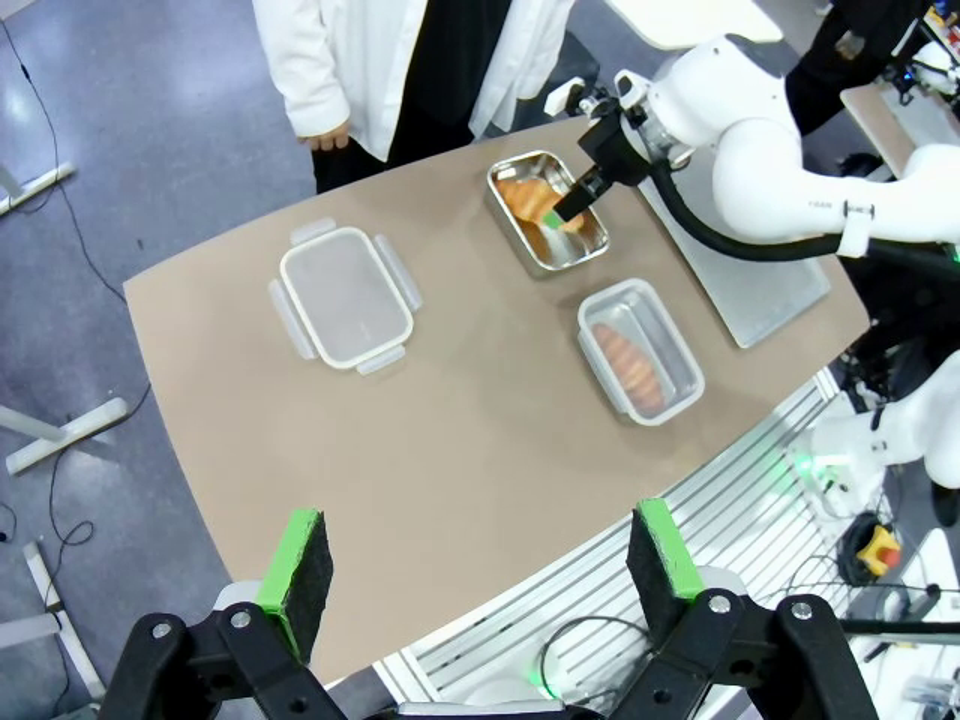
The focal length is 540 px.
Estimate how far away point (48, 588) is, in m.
1.16
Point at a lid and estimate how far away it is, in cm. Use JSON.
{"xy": [348, 300], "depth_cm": 69.9}
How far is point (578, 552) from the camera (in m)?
0.81
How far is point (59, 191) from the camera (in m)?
1.49
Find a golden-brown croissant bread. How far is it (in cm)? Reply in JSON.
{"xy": [632, 366], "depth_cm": 72.7}
